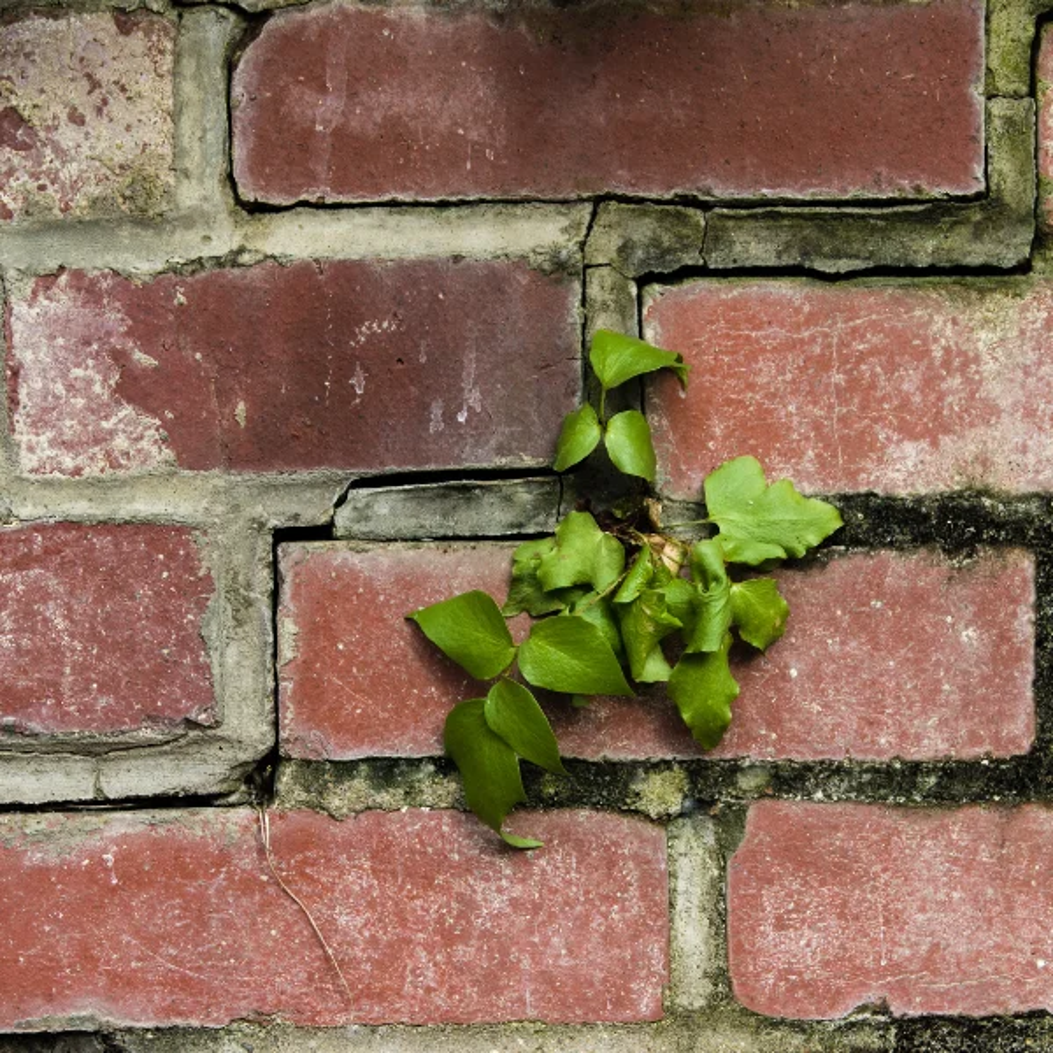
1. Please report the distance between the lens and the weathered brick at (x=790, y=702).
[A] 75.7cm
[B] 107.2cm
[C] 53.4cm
[C] 53.4cm
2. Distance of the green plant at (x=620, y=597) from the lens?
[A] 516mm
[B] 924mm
[A] 516mm
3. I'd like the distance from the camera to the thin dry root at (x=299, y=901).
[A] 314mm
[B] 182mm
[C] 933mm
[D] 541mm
[D] 541mm
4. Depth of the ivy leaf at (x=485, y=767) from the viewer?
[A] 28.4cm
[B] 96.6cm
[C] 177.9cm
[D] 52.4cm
[D] 52.4cm
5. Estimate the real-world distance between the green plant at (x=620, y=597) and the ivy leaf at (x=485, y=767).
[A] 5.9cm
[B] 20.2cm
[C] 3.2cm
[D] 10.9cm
[A] 5.9cm
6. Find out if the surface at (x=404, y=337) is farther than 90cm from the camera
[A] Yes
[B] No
[B] No
